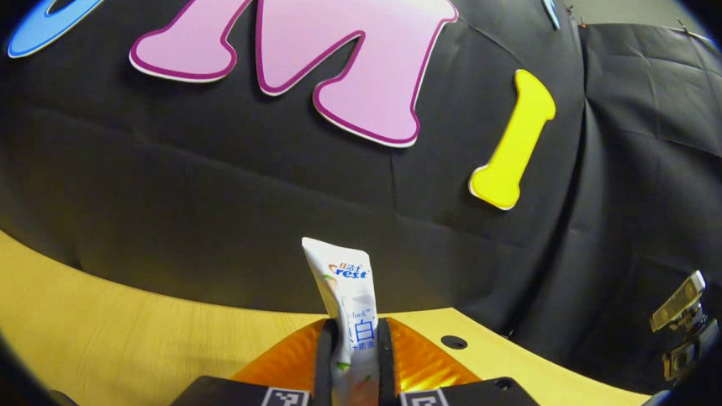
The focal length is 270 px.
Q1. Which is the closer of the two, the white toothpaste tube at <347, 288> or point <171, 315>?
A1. white toothpaste tube at <347, 288>

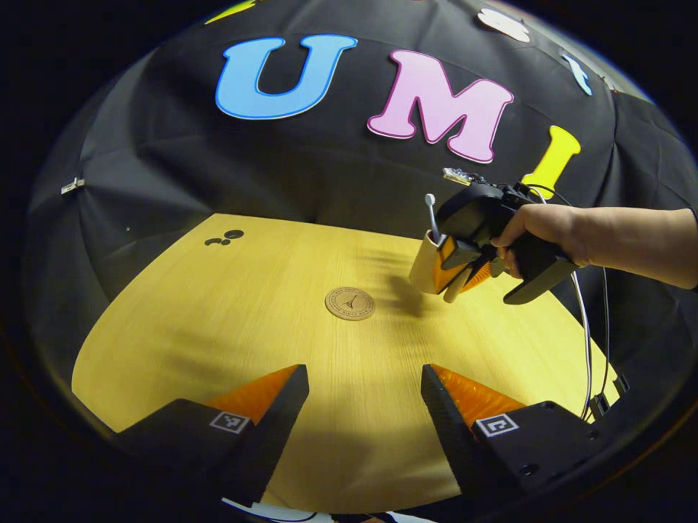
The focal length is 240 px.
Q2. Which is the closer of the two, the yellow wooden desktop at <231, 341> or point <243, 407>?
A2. point <243, 407>

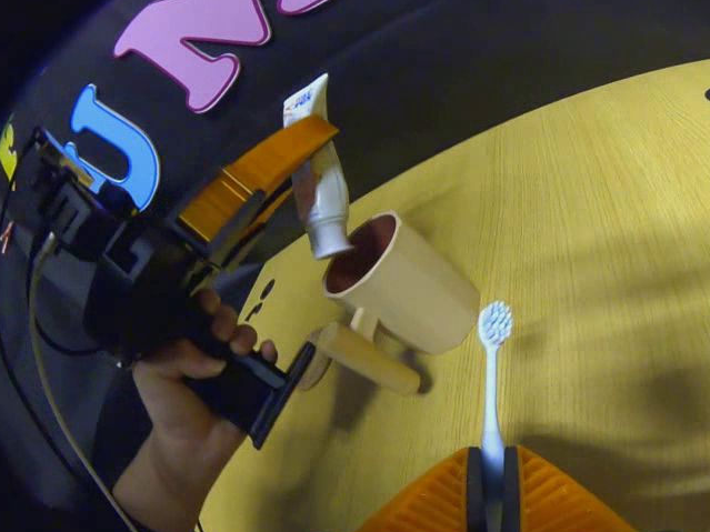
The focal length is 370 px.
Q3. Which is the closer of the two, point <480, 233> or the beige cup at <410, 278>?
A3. beige cup at <410, 278>

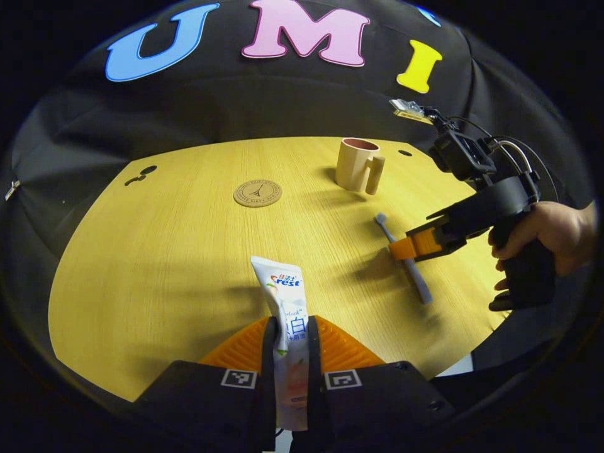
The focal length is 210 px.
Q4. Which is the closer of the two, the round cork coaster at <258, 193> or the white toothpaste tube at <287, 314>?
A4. white toothpaste tube

